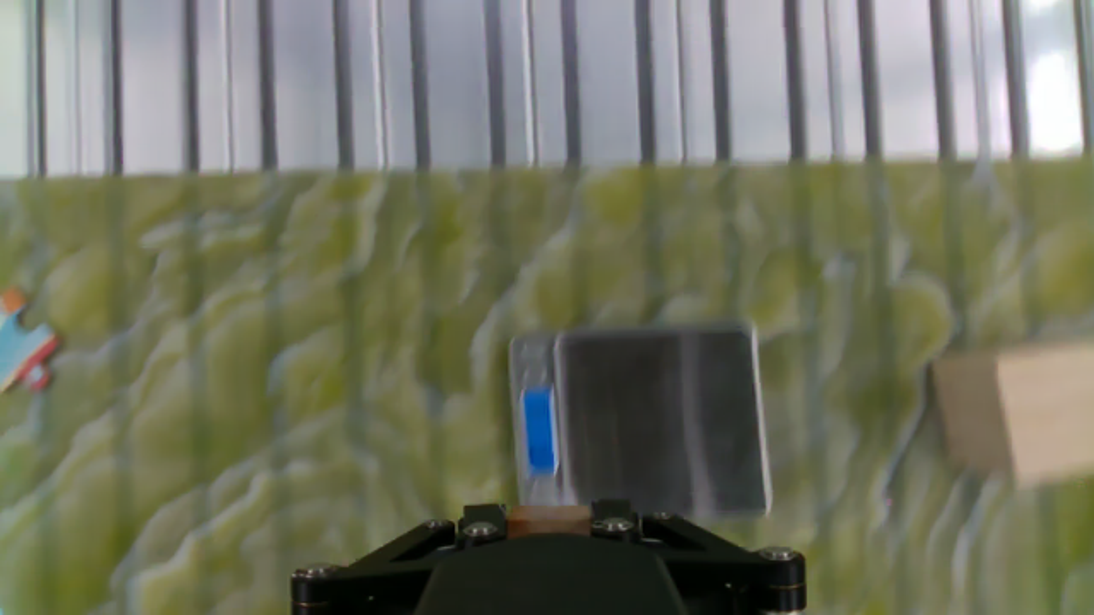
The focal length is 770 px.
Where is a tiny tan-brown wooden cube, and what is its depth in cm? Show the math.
Position in the image: (1016, 392)
Edge pixels: (1012, 349), (1027, 485)
Size in pixels = sqrt((1027 - 1012)**2 + (485 - 349)**2) = 137 px
Physical size ~ 6.2 cm
Distance from the camera = focal length * physical size / size in pixels = 770 * 6.2 / 137 = 34.8 cm
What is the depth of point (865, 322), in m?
0.412
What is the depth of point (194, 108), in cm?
40.9
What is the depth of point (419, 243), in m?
0.408
